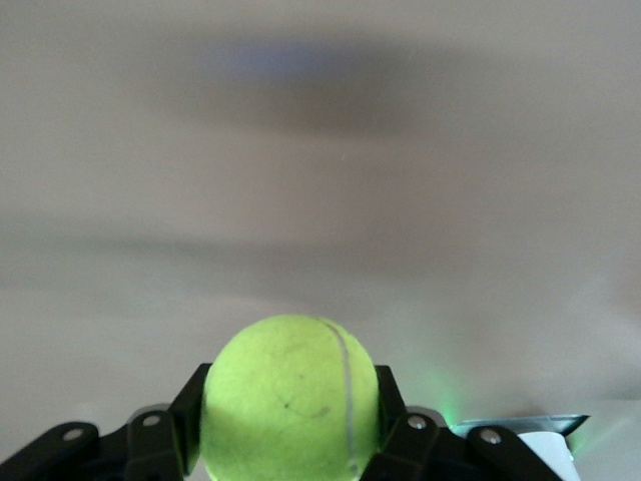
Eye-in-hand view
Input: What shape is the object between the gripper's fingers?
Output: It is round, like a sphere.
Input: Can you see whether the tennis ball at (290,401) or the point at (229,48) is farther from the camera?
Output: point at (229,48)
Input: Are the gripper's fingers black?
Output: Yes, they are black.
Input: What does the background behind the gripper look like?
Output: It is a plain, blurry greyish surface with soft shadows.
